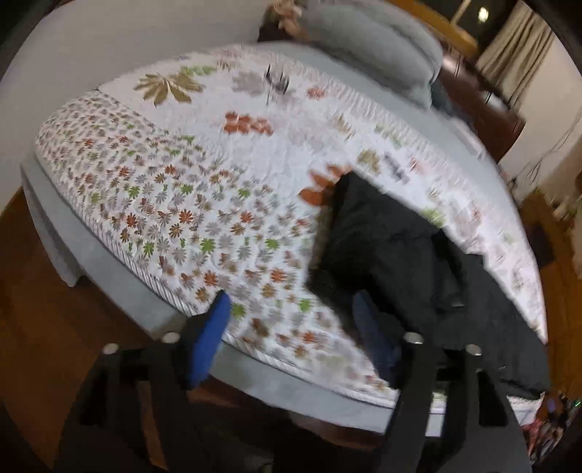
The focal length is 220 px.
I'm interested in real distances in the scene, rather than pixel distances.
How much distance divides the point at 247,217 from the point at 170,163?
114mm

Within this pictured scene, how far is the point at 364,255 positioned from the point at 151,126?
308 millimetres

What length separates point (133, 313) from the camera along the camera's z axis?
152mm

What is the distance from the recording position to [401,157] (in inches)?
19.05

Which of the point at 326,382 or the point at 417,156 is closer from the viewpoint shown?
the point at 326,382

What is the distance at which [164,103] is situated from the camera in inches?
10.38

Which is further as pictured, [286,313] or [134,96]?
[134,96]

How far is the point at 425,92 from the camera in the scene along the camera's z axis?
2.781 feet

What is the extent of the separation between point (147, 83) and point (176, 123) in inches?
6.94

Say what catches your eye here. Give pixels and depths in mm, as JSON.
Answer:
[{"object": "floral quilt", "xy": [204, 189], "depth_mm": 219}, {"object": "bed", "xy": [120, 287], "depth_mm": 156}]

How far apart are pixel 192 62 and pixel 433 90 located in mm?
1421

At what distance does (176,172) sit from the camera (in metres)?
0.22

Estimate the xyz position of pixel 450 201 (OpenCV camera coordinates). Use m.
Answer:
(0.435, -0.104, 0.500)

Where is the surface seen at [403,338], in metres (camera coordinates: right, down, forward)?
(0.043, 0.038, 0.072)

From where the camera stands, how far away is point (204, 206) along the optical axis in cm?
21.0

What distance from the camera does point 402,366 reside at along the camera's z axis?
0.06 meters

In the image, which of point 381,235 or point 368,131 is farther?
point 368,131

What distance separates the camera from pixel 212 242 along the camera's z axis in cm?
19.7
